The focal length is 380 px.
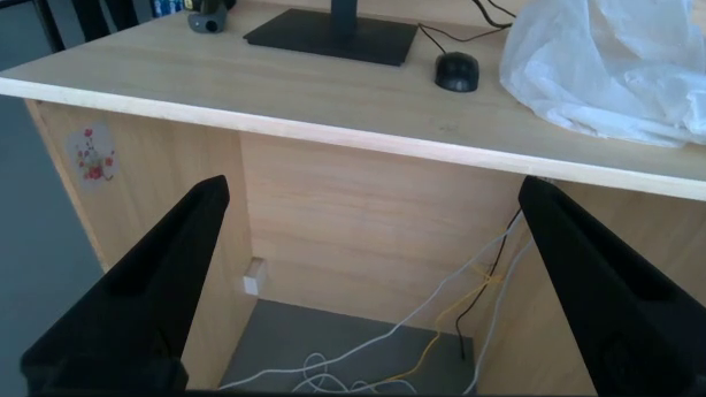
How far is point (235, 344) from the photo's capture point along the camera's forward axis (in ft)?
3.766

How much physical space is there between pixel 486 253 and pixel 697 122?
0.692m

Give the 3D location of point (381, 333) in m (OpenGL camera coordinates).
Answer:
(0.083, -0.429, -1.193)

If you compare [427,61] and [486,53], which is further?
[486,53]

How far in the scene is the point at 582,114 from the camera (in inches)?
14.55

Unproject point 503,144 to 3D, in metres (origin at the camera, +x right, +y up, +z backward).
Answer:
(0.133, 0.048, -0.344)

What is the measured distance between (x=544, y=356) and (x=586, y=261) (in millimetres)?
790

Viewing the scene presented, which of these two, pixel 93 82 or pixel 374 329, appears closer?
pixel 93 82

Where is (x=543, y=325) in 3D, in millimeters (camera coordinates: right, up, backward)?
(384, -259, -774)

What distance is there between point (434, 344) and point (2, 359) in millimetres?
1253

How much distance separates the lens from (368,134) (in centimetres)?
33.9

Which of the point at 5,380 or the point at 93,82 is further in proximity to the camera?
the point at 5,380

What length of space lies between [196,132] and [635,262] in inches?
29.18

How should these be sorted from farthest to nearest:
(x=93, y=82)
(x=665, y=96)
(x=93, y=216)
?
(x=93, y=216), (x=93, y=82), (x=665, y=96)

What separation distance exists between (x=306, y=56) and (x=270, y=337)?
93.6 cm

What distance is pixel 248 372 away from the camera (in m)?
1.087

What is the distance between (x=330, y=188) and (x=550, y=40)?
622mm

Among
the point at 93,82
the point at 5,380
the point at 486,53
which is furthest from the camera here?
the point at 5,380

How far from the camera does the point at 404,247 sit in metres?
1.037

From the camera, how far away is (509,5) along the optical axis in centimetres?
69.2

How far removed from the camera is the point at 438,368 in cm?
111.7

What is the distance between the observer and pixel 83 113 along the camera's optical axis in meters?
0.466

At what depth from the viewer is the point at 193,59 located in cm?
45.6
